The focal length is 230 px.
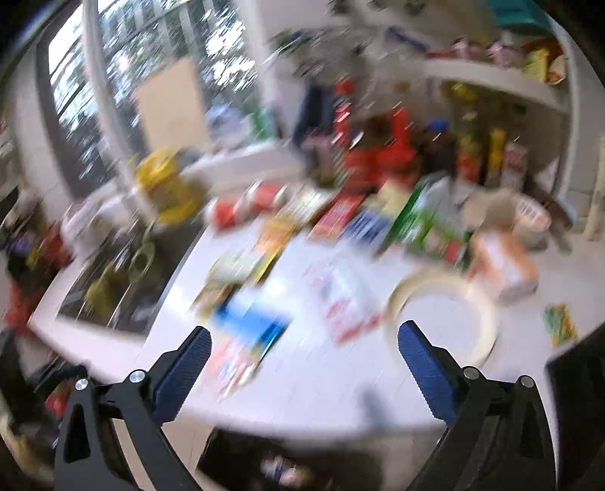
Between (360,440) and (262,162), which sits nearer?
(360,440)

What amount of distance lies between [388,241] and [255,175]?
16.97 inches

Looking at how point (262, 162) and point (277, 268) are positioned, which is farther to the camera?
point (262, 162)

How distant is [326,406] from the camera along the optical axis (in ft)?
0.693

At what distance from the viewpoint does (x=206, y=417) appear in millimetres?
216

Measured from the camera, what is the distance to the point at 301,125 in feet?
1.571

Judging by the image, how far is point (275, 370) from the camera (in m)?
0.253

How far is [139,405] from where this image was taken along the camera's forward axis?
4.6cm

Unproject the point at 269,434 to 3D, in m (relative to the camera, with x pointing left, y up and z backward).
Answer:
(0.037, -0.185, -0.197)

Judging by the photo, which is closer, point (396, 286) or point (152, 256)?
point (396, 286)

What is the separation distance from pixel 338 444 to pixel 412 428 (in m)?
0.077

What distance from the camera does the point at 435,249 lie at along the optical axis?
282 millimetres

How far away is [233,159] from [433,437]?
2.363 ft

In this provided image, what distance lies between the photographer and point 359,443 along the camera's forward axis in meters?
0.174

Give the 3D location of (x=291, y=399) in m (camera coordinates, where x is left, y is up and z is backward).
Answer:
(0.015, -0.151, -0.223)

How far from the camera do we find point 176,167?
546 mm

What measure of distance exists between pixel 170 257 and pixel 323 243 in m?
0.572

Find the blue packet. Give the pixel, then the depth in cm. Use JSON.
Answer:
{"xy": [252, 321], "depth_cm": 30.7}

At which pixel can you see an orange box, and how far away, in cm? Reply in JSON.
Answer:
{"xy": [503, 264], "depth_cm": 23.0}
